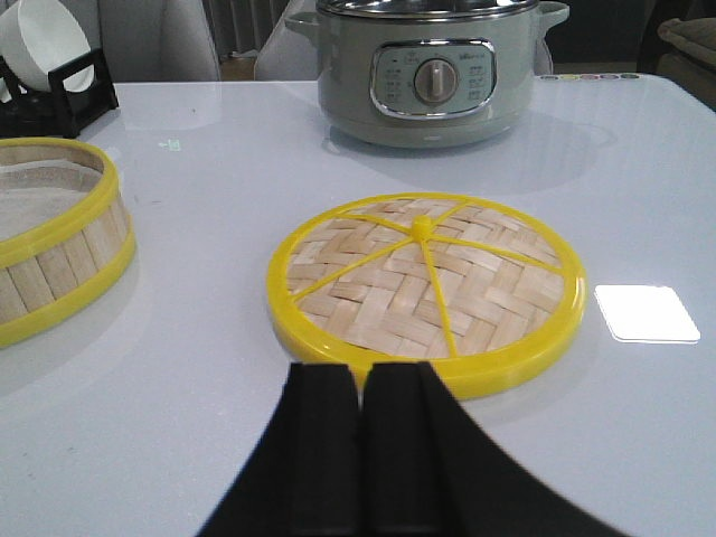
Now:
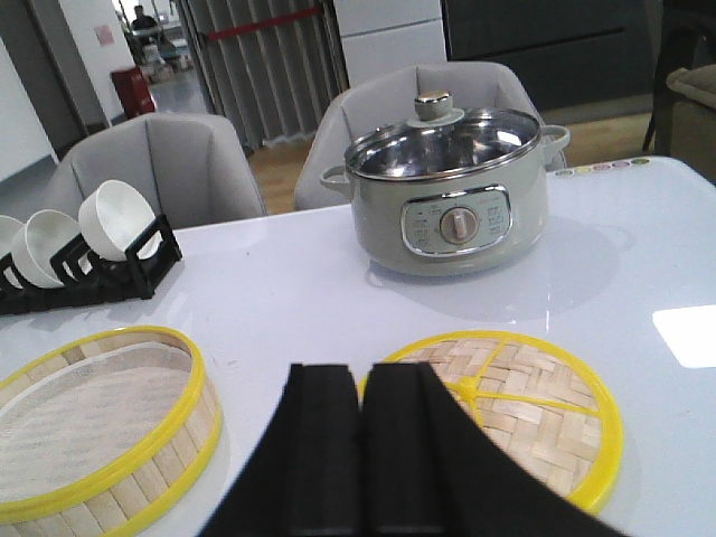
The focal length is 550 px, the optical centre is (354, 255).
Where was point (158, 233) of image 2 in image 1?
[92, 67]
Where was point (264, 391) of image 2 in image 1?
[189, 230]
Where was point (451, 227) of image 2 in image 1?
[426, 82]
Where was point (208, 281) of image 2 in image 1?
[144, 130]
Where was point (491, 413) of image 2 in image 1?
[444, 255]
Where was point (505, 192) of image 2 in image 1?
[491, 51]
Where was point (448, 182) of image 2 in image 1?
[430, 26]
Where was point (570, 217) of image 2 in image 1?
[550, 114]
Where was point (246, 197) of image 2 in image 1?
[201, 59]
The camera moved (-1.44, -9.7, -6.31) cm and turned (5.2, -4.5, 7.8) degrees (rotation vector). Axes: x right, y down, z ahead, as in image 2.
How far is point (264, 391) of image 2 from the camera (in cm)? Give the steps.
Match in image 1: (189, 230)
Lens distortion: small
Without the rotation = (189, 230) rotated by (-5.2, 4.5, -7.8) degrees = (236, 299)
Disparity in y = 299 - 391 = -92 px
Pixels from centre = 299 - 255 = 44 px
Depth = (focal length · move down - pixels from centre · move ahead) / disparity = (550 · (-9.7) - 44 · (-6.31)) / (-92) = (-5335 - (-277.64)) / (-92) = -5057.36 / (-92) = 55.0 cm
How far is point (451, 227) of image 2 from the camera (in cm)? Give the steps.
Match in image 1: (426, 82)
Lens distortion: small
Without the rotation = (426, 82) rotated by (-5.2, 4.5, -7.8) degrees = (447, 123)
Disparity in y = 123 - 227 = -104 px
Pixels from centre = 123 - 255 = -132 px
Depth = (focal length · move down - pixels from centre · move ahead) / disparity = (550 · (-9.7) - (-132) · (-6.31)) / (-104) = (-5335 - 832.92) / (-104) = -6167.92 / (-104) = 59.3 cm
